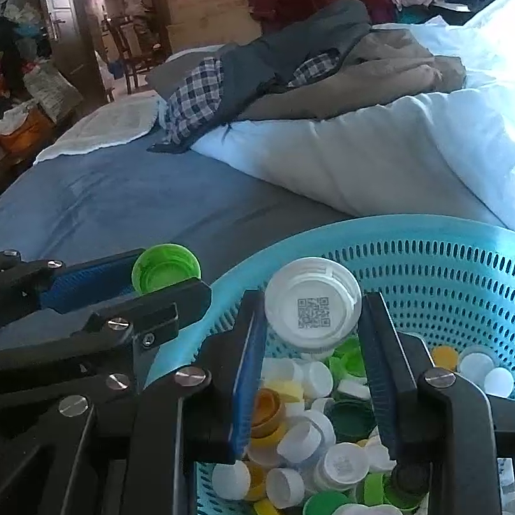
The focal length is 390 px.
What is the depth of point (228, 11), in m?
1.60
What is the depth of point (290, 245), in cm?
36.5
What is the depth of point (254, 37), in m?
1.61
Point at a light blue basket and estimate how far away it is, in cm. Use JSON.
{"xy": [456, 282], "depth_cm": 35.6}
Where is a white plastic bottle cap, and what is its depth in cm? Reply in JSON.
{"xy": [311, 299], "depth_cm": 12.0}
